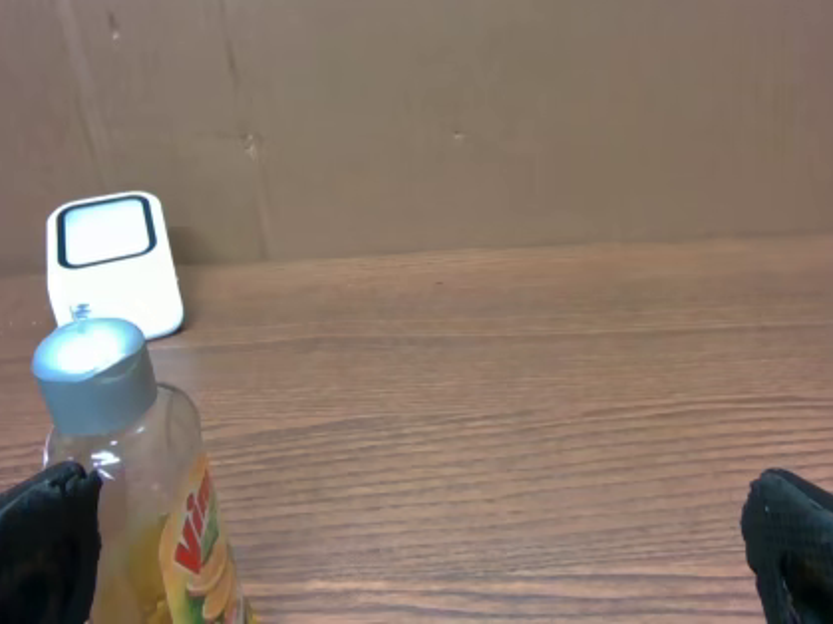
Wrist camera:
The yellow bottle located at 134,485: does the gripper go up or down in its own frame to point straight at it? down
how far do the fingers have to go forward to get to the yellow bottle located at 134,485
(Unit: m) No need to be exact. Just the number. 0.07
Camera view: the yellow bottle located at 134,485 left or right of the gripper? left
